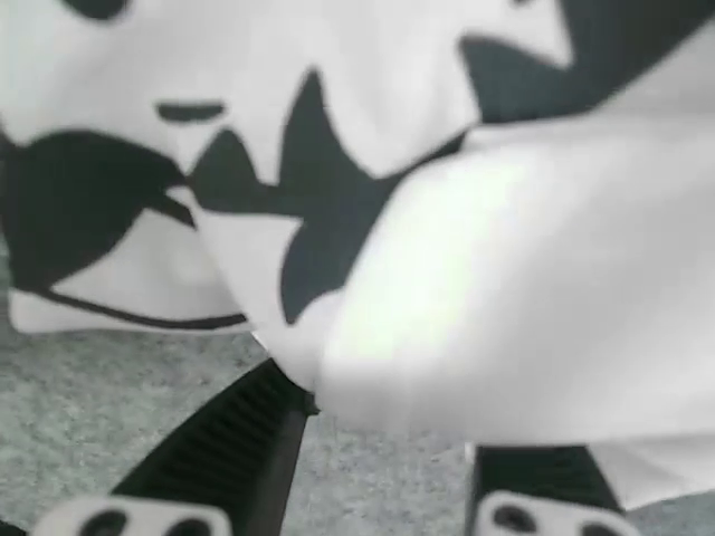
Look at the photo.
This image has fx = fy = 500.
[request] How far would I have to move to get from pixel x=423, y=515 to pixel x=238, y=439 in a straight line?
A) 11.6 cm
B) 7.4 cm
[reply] A
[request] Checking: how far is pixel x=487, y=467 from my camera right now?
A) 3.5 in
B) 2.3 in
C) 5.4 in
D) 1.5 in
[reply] A
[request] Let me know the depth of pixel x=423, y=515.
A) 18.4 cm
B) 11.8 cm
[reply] A
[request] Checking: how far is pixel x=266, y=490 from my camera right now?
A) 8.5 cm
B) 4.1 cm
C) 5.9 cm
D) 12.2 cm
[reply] A
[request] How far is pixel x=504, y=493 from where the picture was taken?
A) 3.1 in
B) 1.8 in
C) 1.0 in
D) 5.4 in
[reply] A
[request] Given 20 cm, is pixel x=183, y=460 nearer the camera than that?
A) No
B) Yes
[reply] B
